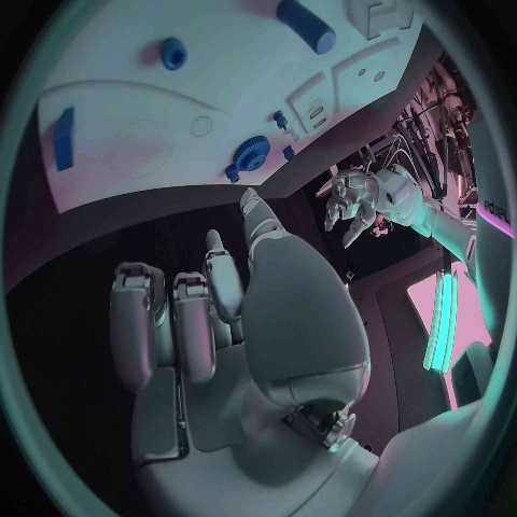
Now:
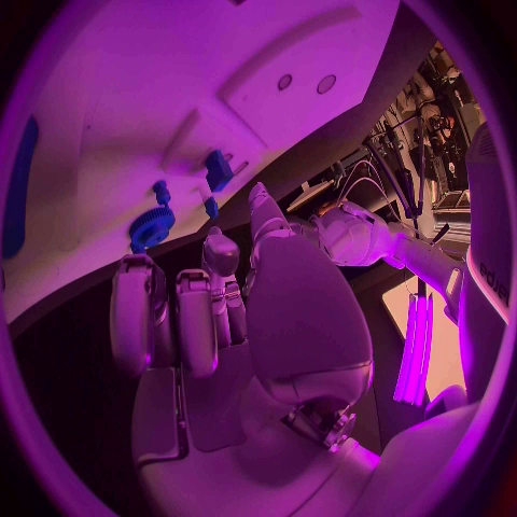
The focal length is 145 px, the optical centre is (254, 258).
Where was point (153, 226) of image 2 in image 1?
[258, 148]
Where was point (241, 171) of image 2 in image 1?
[319, 126]
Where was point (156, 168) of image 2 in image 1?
[286, 98]
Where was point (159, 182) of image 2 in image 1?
[280, 111]
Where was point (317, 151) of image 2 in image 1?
[360, 126]
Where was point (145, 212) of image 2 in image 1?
[255, 135]
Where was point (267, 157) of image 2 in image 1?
[333, 121]
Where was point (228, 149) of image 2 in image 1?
[323, 104]
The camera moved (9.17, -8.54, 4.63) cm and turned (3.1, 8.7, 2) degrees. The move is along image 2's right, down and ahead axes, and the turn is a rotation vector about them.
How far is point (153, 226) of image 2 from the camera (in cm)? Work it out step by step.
Same point in image 1: (258, 148)
Lens distortion: too large to triangulate
Depth by eye ≈ 14.4 cm
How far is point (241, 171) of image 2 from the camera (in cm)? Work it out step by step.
Same point in image 1: (319, 126)
Lens distortion: too large to triangulate
Depth by eye ≈ 17.7 cm
